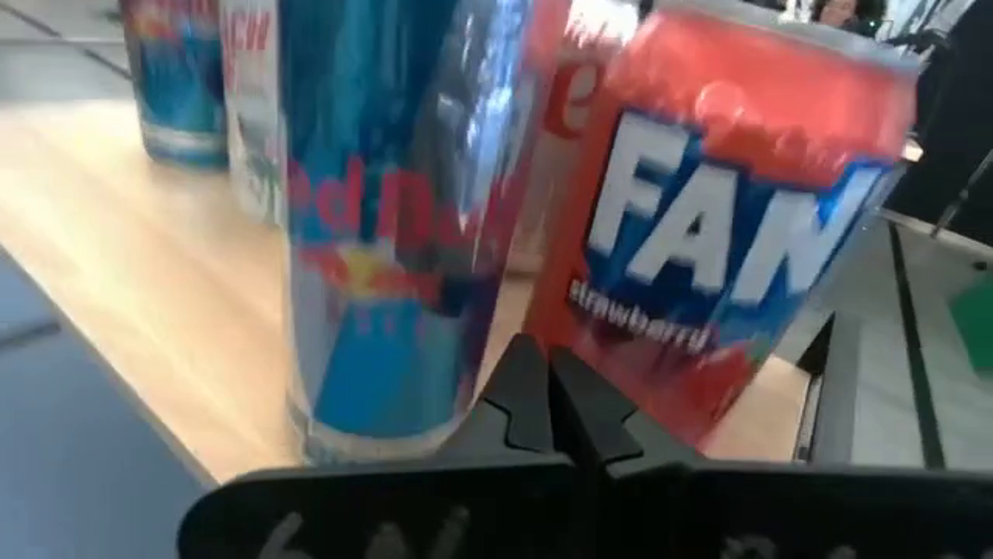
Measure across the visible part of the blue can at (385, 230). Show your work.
Actual size ≈ 4.5 cm
Endpoints: (289, 230), (512, 230)
Apparent size = 512 − 289 = 223 px
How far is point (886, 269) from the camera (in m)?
2.74
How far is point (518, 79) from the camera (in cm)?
8.8
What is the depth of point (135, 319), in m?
0.17
